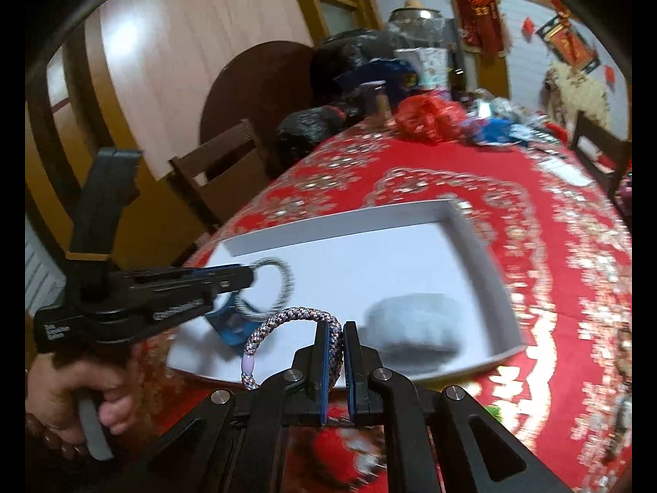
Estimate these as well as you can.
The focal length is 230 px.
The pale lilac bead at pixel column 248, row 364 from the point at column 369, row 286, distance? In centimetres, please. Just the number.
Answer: 15.6
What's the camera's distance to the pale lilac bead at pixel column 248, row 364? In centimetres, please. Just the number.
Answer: 12.6
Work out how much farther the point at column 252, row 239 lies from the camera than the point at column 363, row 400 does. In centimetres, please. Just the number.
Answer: 26.5
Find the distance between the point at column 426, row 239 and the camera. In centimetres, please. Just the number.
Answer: 27.4
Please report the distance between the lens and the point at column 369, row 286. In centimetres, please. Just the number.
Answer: 24.6
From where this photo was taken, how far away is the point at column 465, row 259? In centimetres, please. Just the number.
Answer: 23.6
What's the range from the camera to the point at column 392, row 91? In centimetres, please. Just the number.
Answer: 62.9
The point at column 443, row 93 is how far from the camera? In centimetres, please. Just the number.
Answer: 61.8
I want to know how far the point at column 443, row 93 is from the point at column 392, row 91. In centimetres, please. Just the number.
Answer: 21.0
